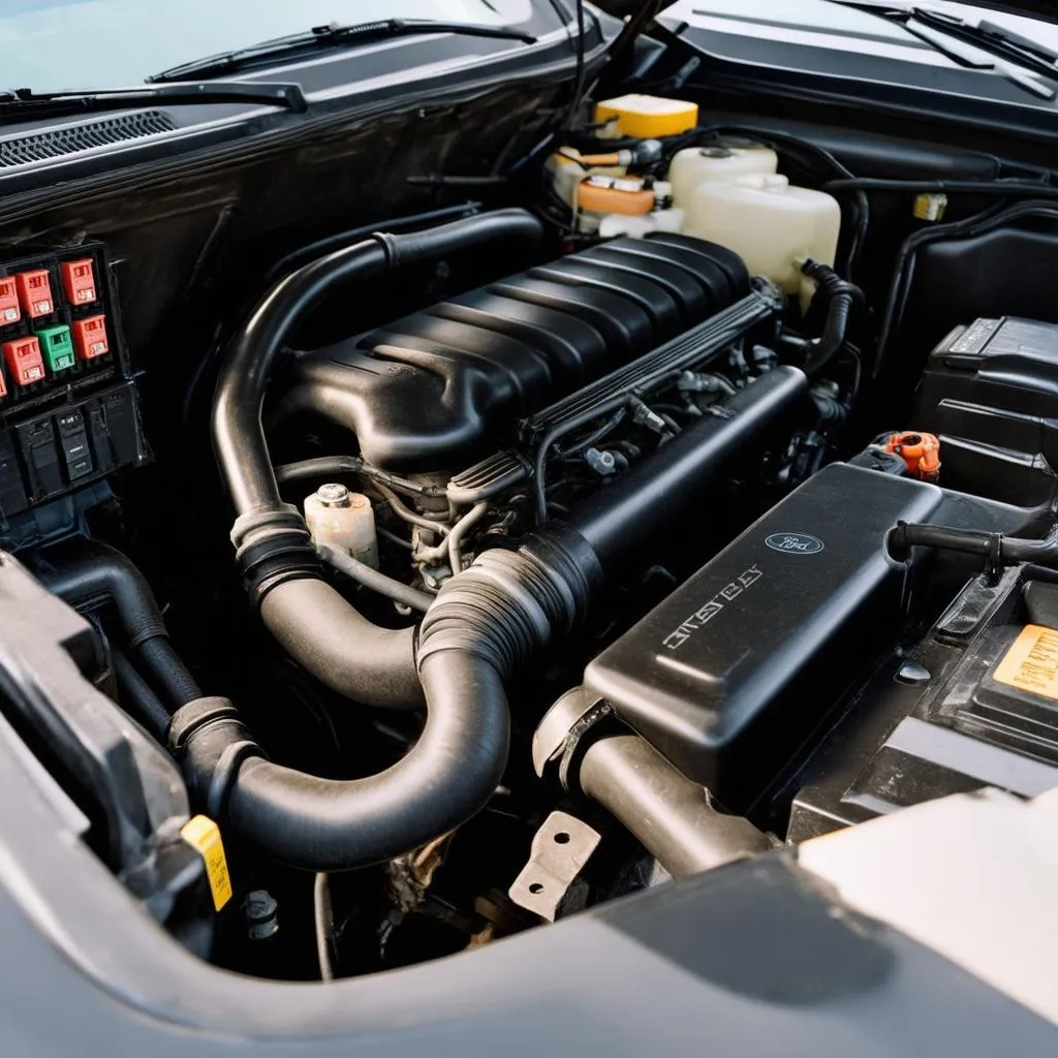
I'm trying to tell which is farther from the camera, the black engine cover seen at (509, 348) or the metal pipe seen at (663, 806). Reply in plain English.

From the camera's viewpoint, the farther of the black engine cover seen at (509, 348) and the metal pipe seen at (663, 806) is the black engine cover.

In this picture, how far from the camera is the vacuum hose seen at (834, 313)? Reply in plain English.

The vacuum hose seen at (834, 313) sits 6.6 ft from the camera.

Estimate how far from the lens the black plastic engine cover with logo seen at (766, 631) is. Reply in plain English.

Along the camera's viewing axis, the black plastic engine cover with logo seen at (766, 631) is 4.2 ft out.

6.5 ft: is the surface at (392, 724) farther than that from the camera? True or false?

False.

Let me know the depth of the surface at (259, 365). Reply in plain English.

Relative to the camera, the surface at (259, 365) sits at a depth of 5.2 ft.

